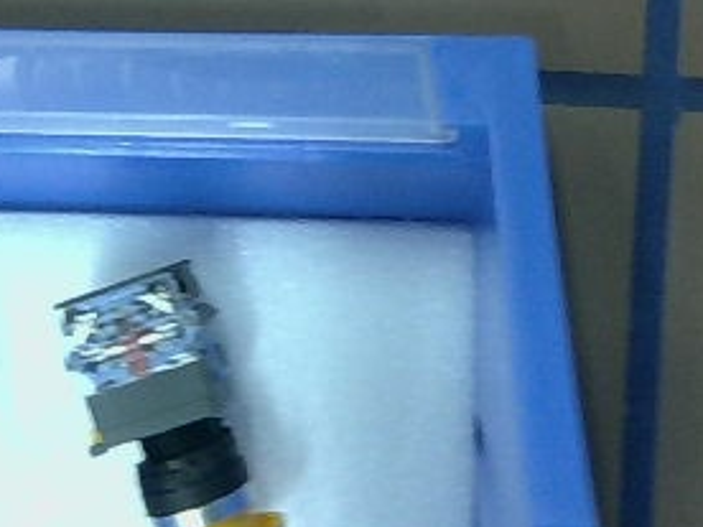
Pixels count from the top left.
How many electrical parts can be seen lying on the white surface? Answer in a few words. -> Just one
The spot at [569, 24] from the yellow-capped push-button at [161, 434], distance? Roughly is fine. -> about 17 centimetres
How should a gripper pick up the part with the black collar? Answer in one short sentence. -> Grip it gently around the solid grey or black section, keeping clear of the exposed metal terminals.
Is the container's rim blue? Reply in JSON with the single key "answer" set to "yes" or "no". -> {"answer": "yes"}
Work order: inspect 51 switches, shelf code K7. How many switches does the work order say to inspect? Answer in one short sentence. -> The work order says to inspect 51 switches.
Give me the depth of the spot at [439, 383]. Roughly is fine. -> about 33 centimetres
What depth would a depth sensor at the camera report for the yellow-capped push-button at [161, 434]? Roughly is fine. -> about 31 centimetres
Estimate the camera's range to the spot at [625, 510]. Roughly is fine. -> about 37 centimetres
